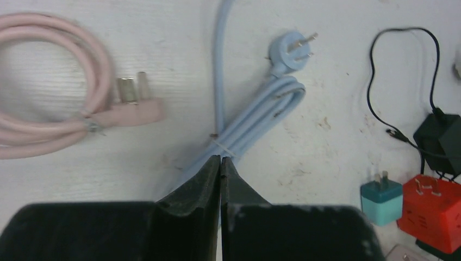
Q1. Is nudging the teal plug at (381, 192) to the right in the camera frame the way to close the gap between it and the gripper?
A1. no

Q2. Relative to the teal plug, is a leftward gripper move in the camera view a move away from or toward it?
A2. away from

Q3. If the red adapter were removed, would the number of items to the left of the gripper, from the camera's view, go down?
A3. no

Q4. Which side edge of the frame is the red adapter closest to: right or left?
A4. right

